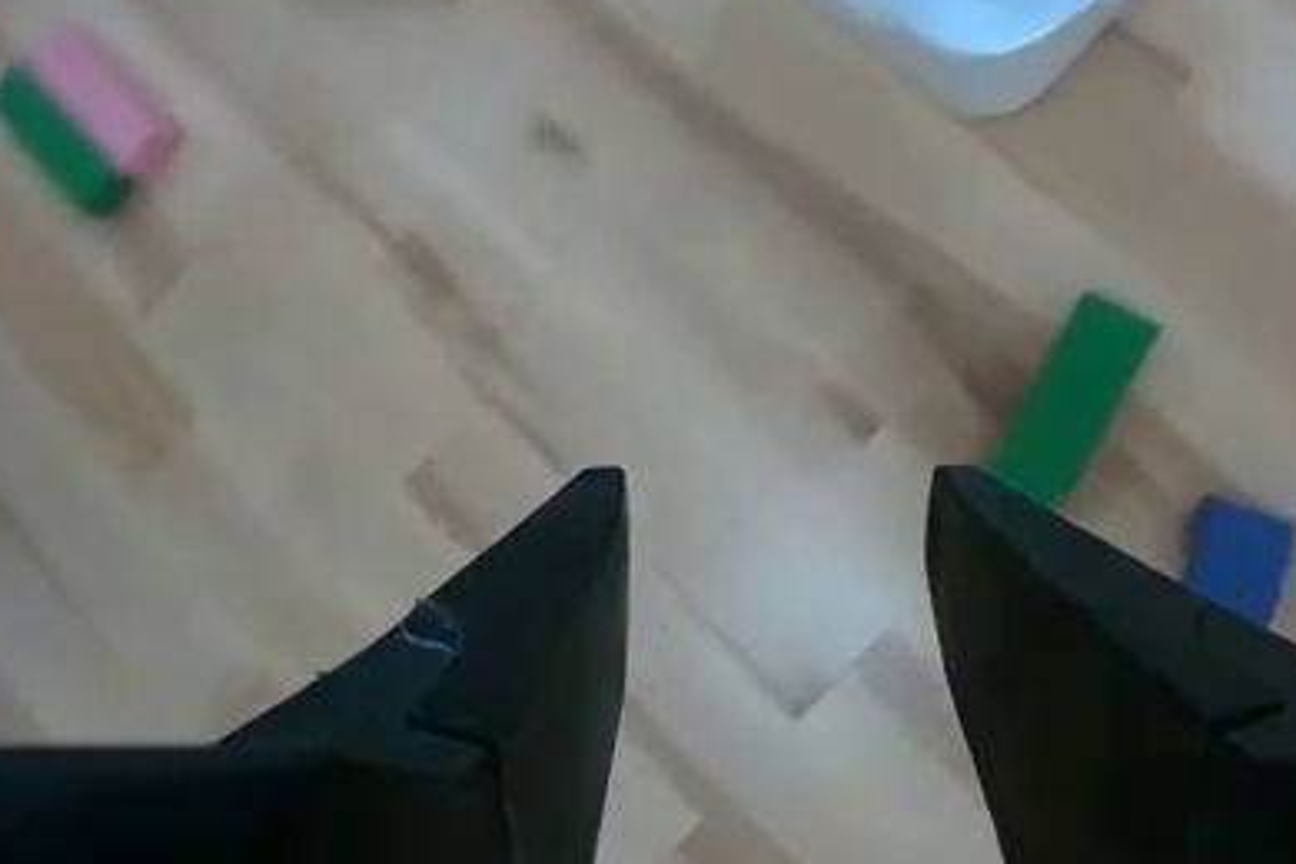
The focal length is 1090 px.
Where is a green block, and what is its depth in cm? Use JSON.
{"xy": [1108, 340], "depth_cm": 31.7}
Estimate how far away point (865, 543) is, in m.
0.342
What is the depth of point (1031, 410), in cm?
32.0
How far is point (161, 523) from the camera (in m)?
0.412
